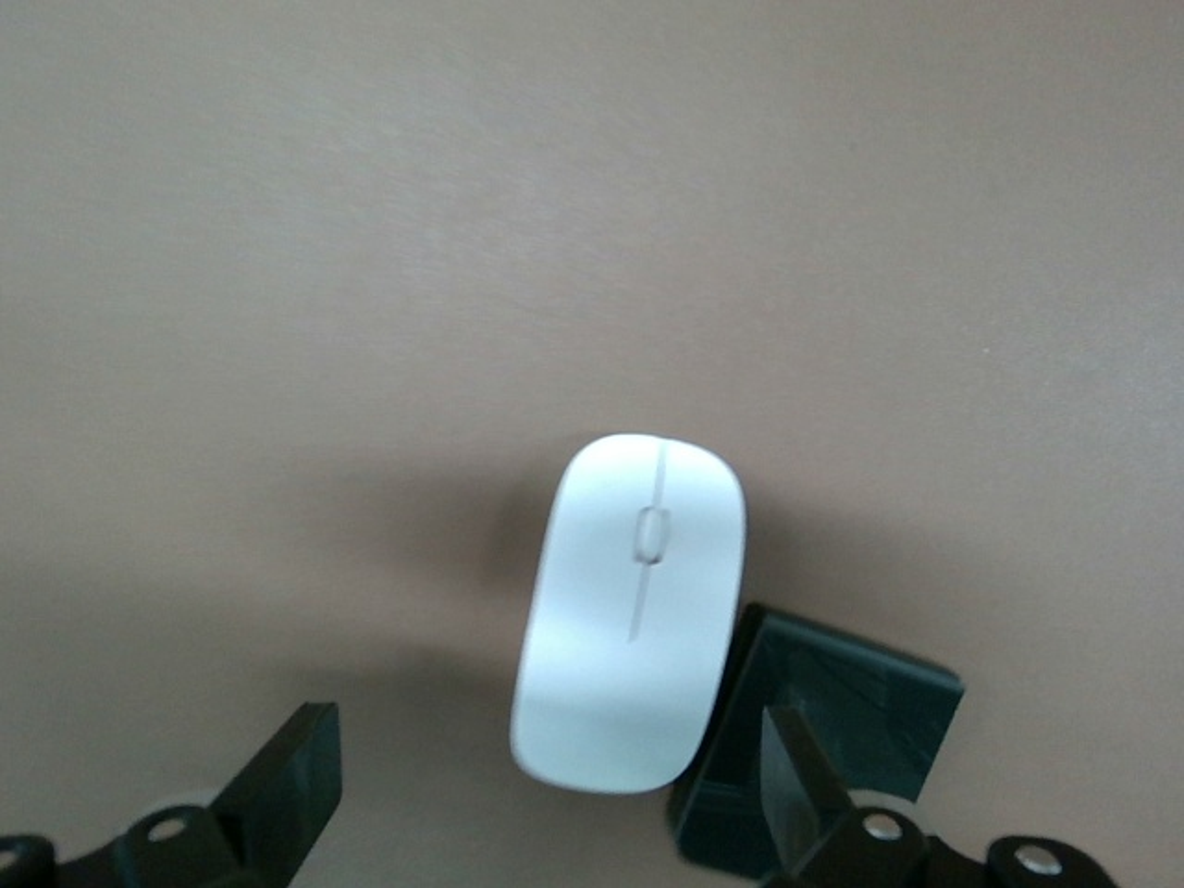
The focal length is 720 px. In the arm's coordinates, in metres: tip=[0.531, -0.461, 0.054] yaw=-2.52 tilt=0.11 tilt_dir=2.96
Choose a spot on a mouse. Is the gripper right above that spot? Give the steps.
Mouse: pixel (631, 618)
Going straight down, the gripper lands at: (550, 639)
Gap right in the image ~ 0.024 m
Gap up in the image ~ 0.006 m
Image right, in the arm's axes = (cos(yaw), sin(yaw)) = (cos(-2.52), sin(-2.52)) = (-0.813, -0.582)
Image up, in the arm's axes = (-sin(yaw), cos(yaw)) = (0.582, -0.813)
Move = gap right * image right + gap up * image up = 0.024 * (-0.813, -0.582) + 0.006 * (0.582, -0.813) = (-0.016, -0.019) m
Target = tip + move = (0.531, -0.461) + (-0.016, -0.019) = (0.515, -0.480) m
Length of the move = sqrt((-0.016)**2 + (-0.019)**2) = 0.025 m
Lined up (within 0.02 m)? 0.025 >= 0.02, so no
